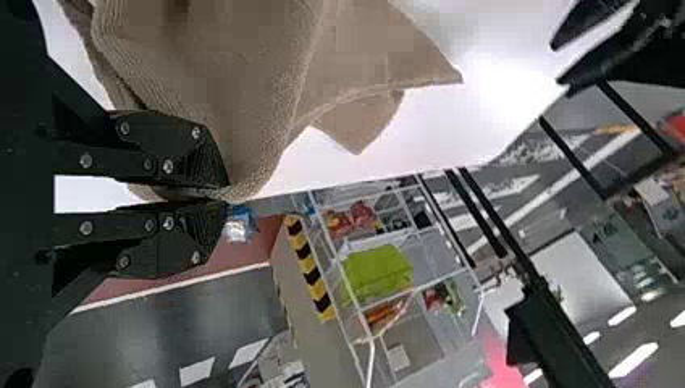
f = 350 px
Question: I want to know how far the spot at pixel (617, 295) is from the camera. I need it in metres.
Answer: 9.89 m.

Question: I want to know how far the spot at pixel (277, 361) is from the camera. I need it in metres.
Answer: 7.40 m.

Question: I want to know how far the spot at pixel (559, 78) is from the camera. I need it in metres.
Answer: 0.74 m.

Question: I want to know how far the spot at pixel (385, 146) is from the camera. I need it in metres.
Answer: 0.69 m.

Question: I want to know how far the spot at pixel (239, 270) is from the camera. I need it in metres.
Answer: 3.13 m.

